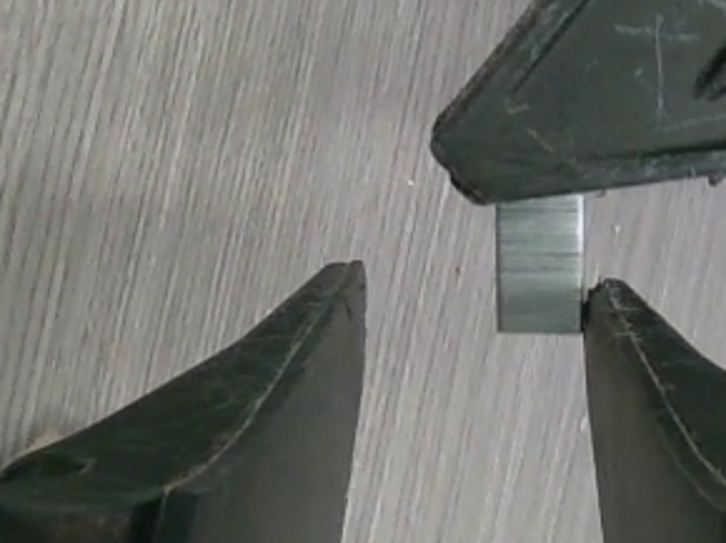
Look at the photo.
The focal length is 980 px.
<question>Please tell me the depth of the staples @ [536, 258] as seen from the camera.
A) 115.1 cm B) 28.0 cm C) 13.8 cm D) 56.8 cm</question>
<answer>C) 13.8 cm</answer>
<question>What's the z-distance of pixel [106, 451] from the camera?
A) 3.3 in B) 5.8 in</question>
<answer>A) 3.3 in</answer>
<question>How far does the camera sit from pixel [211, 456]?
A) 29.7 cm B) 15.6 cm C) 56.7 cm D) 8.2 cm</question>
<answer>D) 8.2 cm</answer>
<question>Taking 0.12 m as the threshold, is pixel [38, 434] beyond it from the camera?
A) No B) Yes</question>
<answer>B) Yes</answer>
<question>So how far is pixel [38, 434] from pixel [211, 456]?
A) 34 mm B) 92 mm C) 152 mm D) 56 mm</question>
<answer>C) 152 mm</answer>
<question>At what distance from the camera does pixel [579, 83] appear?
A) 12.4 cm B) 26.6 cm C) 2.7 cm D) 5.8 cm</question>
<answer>A) 12.4 cm</answer>
